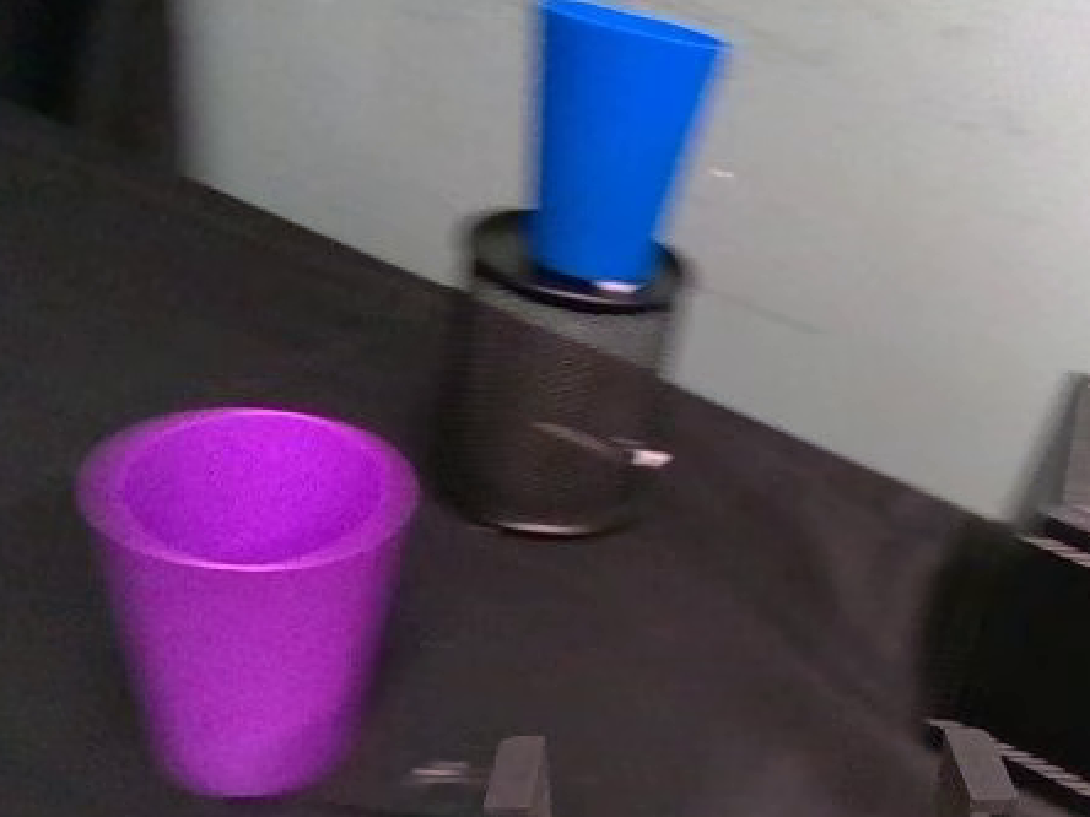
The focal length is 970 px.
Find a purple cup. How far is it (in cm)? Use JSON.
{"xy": [246, 526], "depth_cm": 24.8}
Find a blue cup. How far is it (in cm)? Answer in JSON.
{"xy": [622, 84], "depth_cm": 29.3}
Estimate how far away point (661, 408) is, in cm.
47.3
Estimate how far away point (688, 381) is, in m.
0.808
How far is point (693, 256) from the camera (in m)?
0.763
